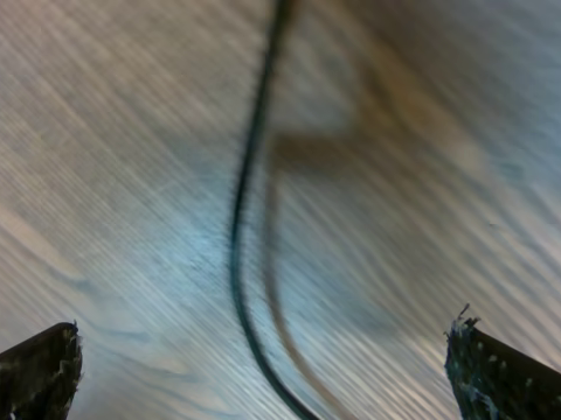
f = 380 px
How much distance separates the camera from point <188, 203>?
About 155 millimetres.
Is it point <76, 180> or point <511, 229> that's closer to the camera?
Point <511, 229>.
Camera distance of point <546, 268>?
About 130 millimetres.
How far is point <221, 200> from where the picture was taken?
About 151 millimetres.
In this picture, how far from the camera is point <129, 352>?
About 193 millimetres.
What distance is point <307, 166> from the camera at?
About 138 millimetres.
Find the real distance, not the image one, between point <511, 229> and point <129, 352>.
About 181 millimetres.
